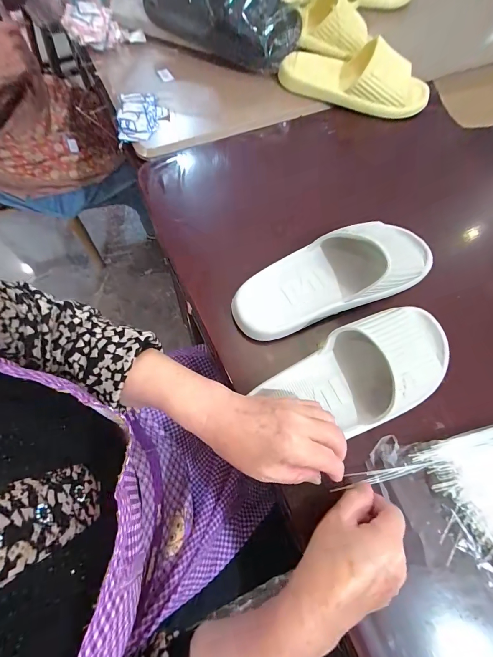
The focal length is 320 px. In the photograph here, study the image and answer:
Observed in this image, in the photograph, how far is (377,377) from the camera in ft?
1.188

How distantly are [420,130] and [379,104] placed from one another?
101 mm

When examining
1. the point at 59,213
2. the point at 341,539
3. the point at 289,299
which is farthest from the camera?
the point at 59,213

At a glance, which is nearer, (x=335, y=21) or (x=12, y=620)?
(x=12, y=620)

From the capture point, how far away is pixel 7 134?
0.765 m

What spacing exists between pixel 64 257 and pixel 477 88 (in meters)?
1.464

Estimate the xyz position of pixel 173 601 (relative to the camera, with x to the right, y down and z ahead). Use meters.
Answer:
(-0.094, 0.352, 0.414)

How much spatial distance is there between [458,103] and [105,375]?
0.735 m

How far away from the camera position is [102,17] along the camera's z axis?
0.586m

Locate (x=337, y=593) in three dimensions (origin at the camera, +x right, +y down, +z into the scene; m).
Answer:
(0.068, 0.199, 0.241)

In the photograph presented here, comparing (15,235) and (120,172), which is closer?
(120,172)

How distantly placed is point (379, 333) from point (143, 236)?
4.009 feet

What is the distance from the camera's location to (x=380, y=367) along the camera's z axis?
365 millimetres

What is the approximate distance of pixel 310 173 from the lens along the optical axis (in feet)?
2.517

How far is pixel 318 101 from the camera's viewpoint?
564mm

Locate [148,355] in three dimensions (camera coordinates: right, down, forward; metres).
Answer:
(-0.099, 0.027, 0.326)

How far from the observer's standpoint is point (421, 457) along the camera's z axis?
34.1cm

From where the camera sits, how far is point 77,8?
57.3 centimetres

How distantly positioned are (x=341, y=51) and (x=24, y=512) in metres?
0.812

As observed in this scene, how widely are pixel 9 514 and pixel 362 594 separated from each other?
0.250 metres

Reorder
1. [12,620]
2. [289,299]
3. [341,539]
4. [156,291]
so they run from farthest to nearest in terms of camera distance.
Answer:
[156,291] > [289,299] > [341,539] > [12,620]

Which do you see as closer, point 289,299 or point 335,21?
point 289,299

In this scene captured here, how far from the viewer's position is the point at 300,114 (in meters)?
0.566
